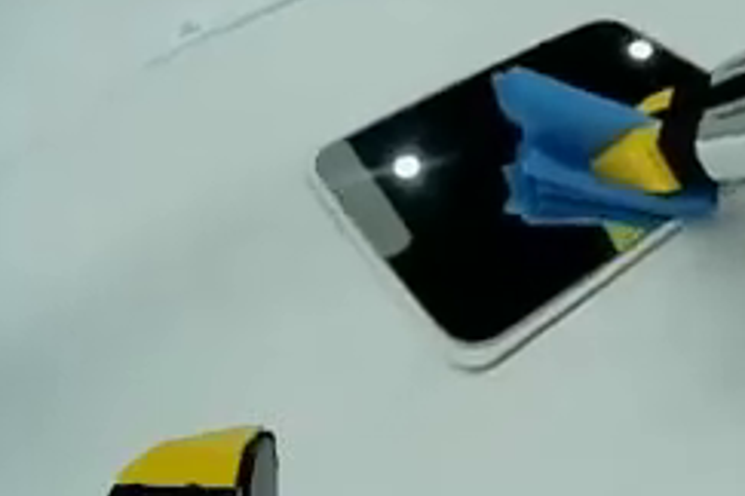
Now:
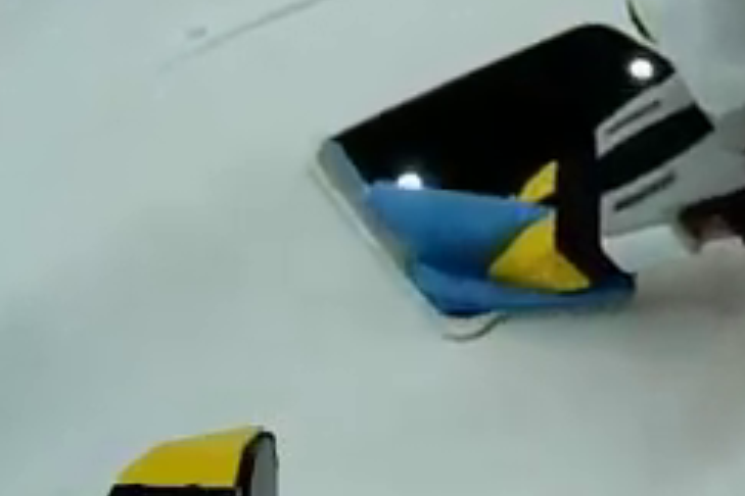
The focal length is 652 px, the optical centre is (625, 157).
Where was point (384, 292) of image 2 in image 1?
[385, 306]
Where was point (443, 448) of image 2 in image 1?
[456, 482]
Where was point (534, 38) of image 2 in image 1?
[543, 33]
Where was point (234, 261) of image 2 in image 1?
[230, 277]
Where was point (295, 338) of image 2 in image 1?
[297, 362]
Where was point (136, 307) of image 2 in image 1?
[129, 326]
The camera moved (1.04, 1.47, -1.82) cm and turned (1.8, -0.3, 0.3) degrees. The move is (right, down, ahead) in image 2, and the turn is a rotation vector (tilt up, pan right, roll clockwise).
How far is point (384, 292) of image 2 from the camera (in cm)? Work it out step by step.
Match in image 1: (385, 306)
Lens distortion: too large to triangulate
Estimated depth ≈ 29.2 cm
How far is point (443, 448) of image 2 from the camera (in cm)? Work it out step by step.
Match in image 1: (456, 482)
Lens distortion: too large to triangulate
Estimated depth ≈ 23.7 cm
